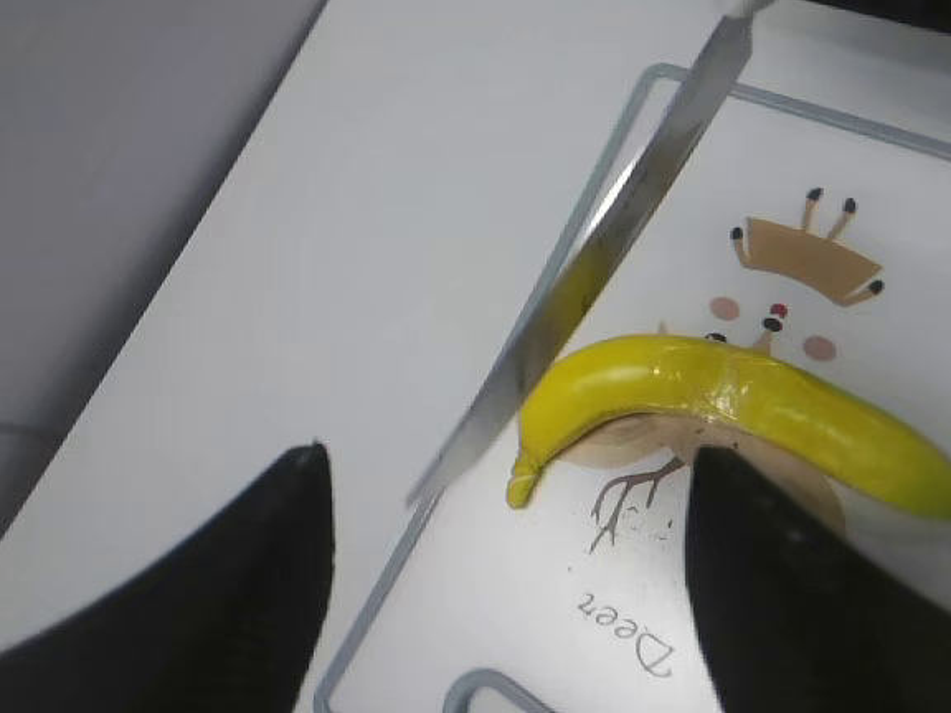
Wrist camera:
gripper tip distance to the knife seen at column 596, row 238: 29.2 cm
